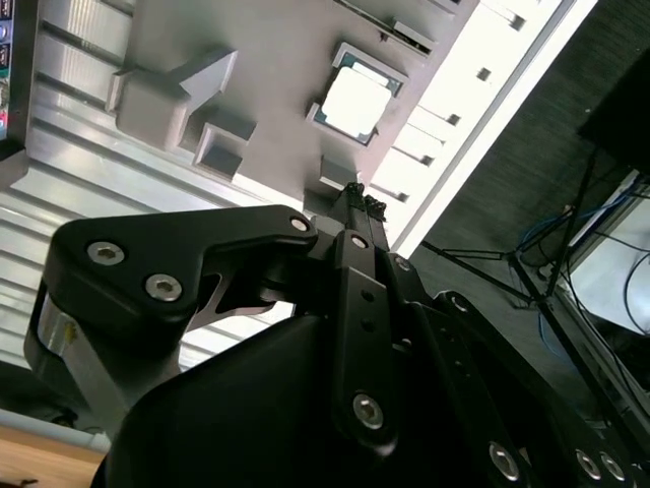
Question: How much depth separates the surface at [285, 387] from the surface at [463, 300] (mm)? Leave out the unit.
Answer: 53

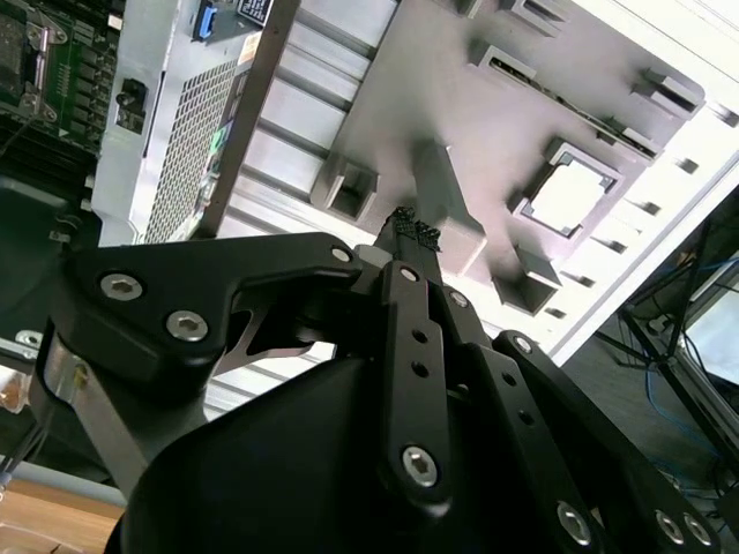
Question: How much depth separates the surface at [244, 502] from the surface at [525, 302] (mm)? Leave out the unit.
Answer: 327

